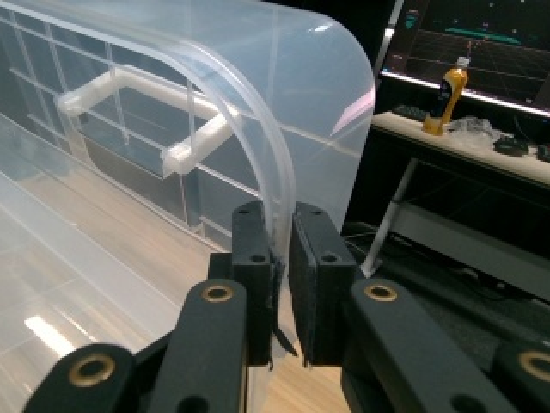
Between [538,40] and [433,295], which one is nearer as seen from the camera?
[538,40]

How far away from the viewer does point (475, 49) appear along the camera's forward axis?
4.472ft

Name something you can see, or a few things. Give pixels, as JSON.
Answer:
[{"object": "white handle", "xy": [162, 90]}]

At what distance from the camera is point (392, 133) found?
1.047 metres

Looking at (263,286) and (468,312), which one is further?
(468,312)

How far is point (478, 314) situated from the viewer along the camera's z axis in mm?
1716

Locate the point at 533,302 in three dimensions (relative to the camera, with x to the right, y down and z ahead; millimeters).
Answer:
(1254, 465, 1909)

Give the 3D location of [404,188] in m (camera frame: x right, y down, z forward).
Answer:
(0.525, -0.074, 1.566)

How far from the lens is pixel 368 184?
2079 mm

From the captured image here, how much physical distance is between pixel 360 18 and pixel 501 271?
3.731 ft

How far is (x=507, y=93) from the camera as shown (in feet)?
4.480

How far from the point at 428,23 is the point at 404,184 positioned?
603 mm

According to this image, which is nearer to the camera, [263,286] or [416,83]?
[263,286]

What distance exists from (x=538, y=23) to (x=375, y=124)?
2.280 feet

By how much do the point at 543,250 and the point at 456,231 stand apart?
44.4cm

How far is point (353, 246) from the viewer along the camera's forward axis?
1945 millimetres

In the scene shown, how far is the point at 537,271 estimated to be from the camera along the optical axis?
4.774 ft

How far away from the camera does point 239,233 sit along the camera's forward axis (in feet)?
0.301
